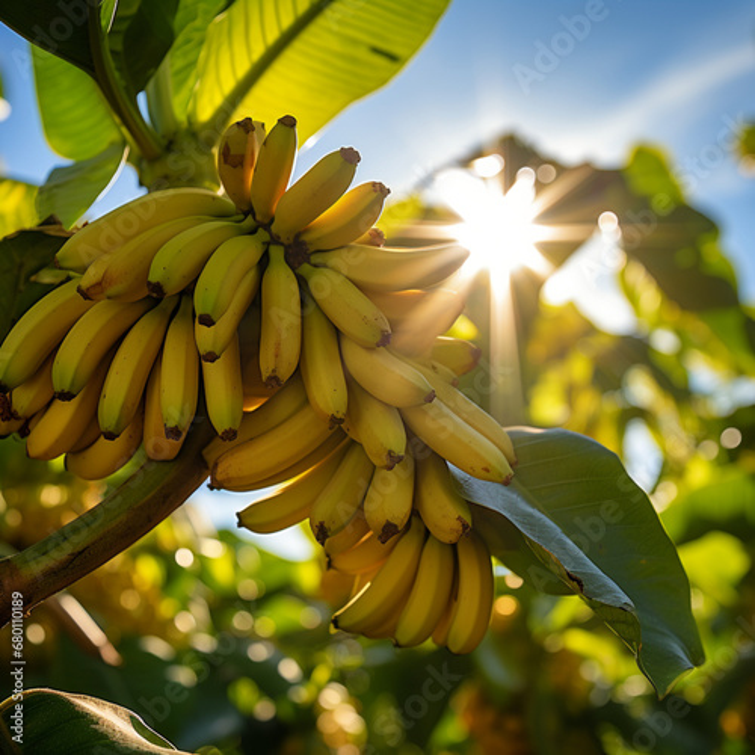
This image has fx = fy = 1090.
Query: Distance between the green leaf near 598,544 and the yellow banana near 138,222 please
Result: 424 millimeters
Query: So how far away from us is the yellow banana near 138,222 in this picture?
Result: 793 millimeters
